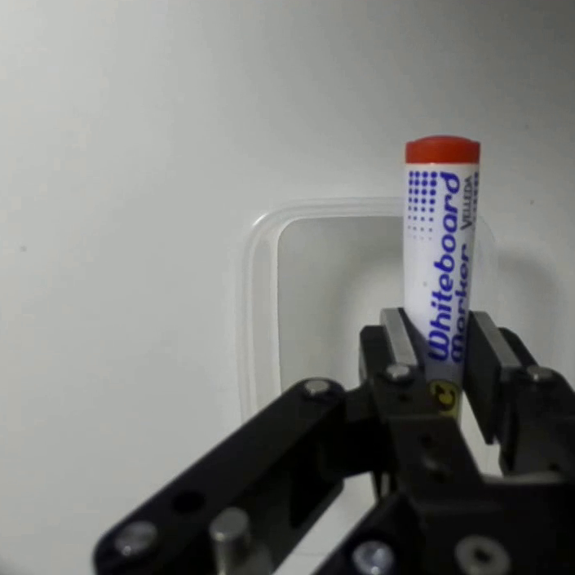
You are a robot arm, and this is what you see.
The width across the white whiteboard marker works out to 1.9 centimeters.
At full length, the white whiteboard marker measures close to 6.6 centimeters.
